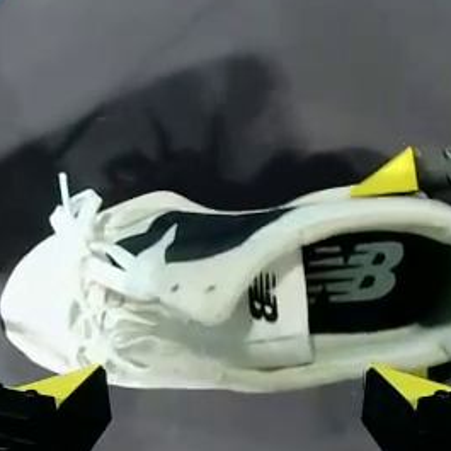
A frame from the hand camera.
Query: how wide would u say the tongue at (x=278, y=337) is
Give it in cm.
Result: around 2.2cm
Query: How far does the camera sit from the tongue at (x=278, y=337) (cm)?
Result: around 13.3cm
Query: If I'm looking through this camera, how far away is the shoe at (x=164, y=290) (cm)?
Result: around 13.4cm
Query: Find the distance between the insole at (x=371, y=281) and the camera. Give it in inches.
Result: around 6.7in
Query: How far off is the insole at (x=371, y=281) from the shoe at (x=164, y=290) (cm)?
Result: around 10.1cm
